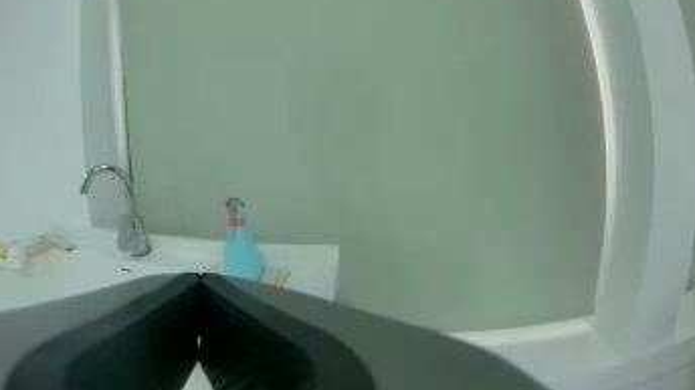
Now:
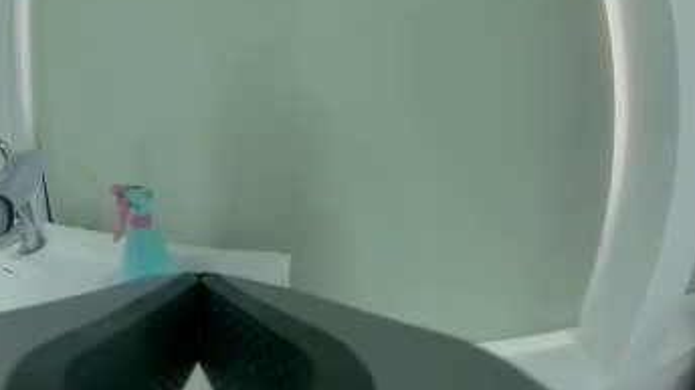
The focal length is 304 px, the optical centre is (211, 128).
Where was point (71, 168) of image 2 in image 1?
[160, 189]
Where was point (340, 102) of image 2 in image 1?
[372, 131]
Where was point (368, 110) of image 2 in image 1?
[394, 136]
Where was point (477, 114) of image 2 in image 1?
[480, 134]
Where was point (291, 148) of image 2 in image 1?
[337, 167]
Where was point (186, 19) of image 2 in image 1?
[253, 72]
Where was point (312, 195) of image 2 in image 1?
[354, 202]
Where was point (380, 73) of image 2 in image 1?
[402, 108]
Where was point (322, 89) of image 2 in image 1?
[358, 122]
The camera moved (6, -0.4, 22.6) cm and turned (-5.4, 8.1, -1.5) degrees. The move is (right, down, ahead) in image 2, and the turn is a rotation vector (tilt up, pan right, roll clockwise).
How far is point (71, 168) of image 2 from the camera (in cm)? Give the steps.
Same point in image 1: (160, 189)
Lens distortion: too large to triangulate
Estimated depth ~ 82.4 cm
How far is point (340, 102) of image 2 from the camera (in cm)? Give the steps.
Same point in image 1: (372, 131)
Lens distortion: too large to triangulate
Estimated depth ~ 57.6 cm
